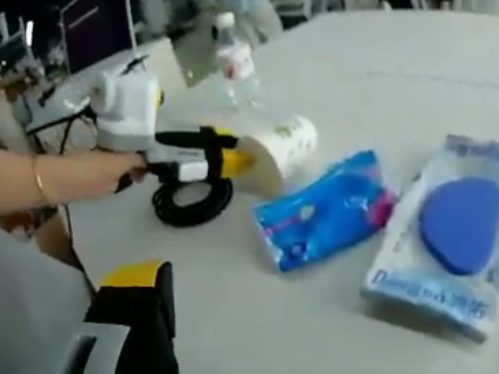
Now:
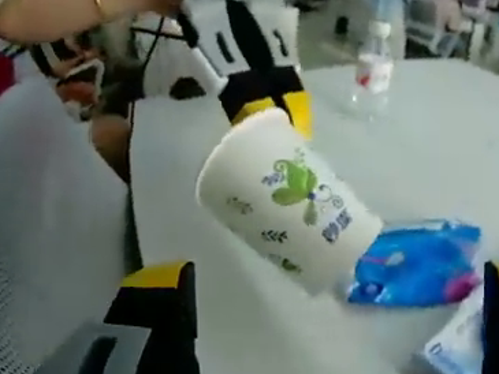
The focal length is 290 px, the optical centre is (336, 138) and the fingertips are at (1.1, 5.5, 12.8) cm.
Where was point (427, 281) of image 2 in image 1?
[344, 219]
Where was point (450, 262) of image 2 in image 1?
[360, 193]
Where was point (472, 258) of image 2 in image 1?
[381, 179]
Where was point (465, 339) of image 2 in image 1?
[407, 253]
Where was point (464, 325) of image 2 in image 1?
[400, 242]
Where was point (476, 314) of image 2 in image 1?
[407, 228]
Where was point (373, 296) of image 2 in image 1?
[301, 255]
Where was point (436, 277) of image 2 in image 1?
[352, 212]
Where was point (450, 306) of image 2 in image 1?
[378, 232]
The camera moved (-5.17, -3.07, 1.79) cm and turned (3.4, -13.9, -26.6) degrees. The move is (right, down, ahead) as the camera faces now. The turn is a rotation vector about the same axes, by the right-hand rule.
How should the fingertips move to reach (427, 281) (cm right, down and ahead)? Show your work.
Same point in image 1: (344, 219)
Lens distortion: too large to triangulate
Depth by eye: about 22.5 cm
Right of the camera: about 8.0 cm
Down from the camera: about 12.7 cm
From the fingertips = (right, down, depth) - fingertips = (8.0, 12.7, 22.5) - (1.1, 5.5, 12.8) = (6.9, 7.2, 9.7) cm
Between the fingers? no
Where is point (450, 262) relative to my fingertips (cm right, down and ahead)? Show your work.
Same point in image 1: (360, 193)
Lens distortion: too large to triangulate
Depth by eye: about 23.4 cm
Right of the camera: about 10.4 cm
Down from the camera: about 11.4 cm
From the fingertips = (right, down, depth) - fingertips = (10.4, 11.4, 23.4) - (1.1, 5.5, 12.8) = (9.3, 5.9, 10.6) cm
Between the fingers? no
